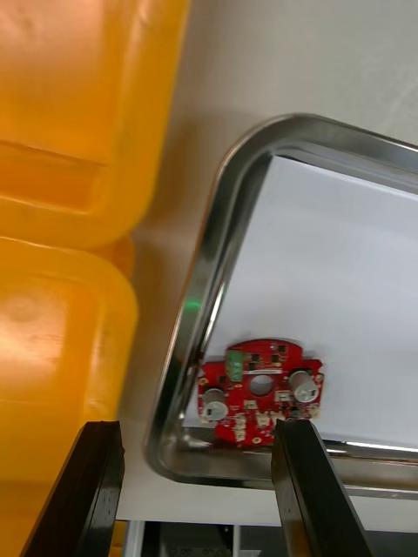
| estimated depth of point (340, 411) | 28 cm. |
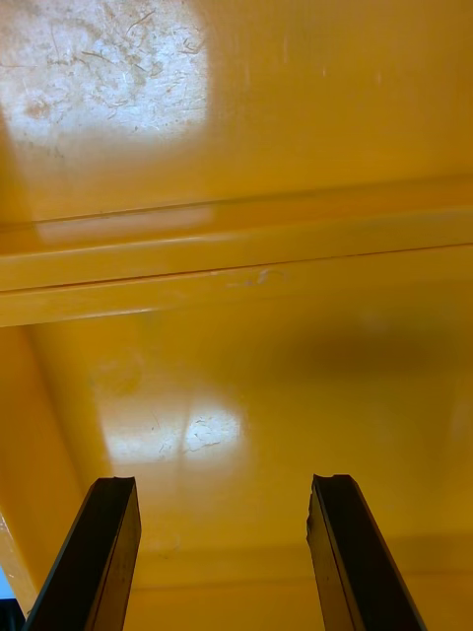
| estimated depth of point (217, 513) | 29 cm. |
